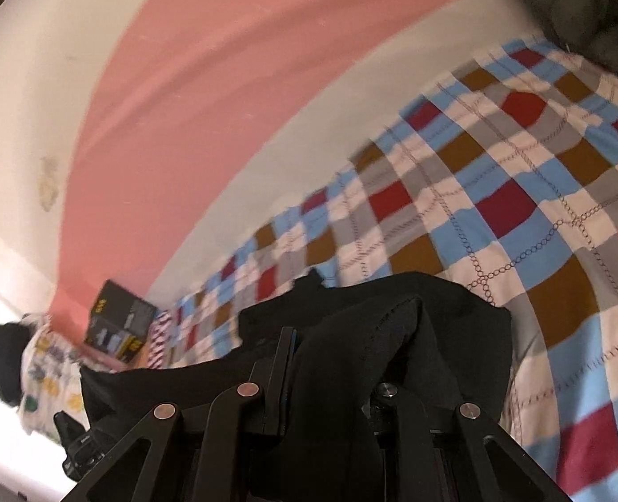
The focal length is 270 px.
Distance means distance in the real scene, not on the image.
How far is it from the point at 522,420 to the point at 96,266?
48.71 inches

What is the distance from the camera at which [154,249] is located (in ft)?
2.57

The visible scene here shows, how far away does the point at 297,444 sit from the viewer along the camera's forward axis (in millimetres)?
67

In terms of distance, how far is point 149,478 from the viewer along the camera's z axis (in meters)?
0.04

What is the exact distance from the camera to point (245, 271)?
0.67 metres

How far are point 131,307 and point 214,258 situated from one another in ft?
1.55

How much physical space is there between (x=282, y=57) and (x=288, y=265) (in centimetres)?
42.3

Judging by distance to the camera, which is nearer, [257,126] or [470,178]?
[470,178]

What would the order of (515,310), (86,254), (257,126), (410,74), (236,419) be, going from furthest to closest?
(86,254) > (257,126) > (410,74) > (515,310) > (236,419)

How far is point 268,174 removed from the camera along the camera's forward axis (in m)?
0.62

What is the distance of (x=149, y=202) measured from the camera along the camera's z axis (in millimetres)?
665

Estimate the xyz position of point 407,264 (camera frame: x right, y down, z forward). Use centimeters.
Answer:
(13.3, 1.8, 35.7)

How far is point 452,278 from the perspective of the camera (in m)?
0.30

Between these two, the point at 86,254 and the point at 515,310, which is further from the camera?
the point at 86,254

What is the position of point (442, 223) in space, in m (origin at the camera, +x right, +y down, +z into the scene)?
(0.184, -0.040, 0.348)

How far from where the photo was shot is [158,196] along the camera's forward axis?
65.4 centimetres

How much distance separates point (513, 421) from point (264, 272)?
53.9 cm
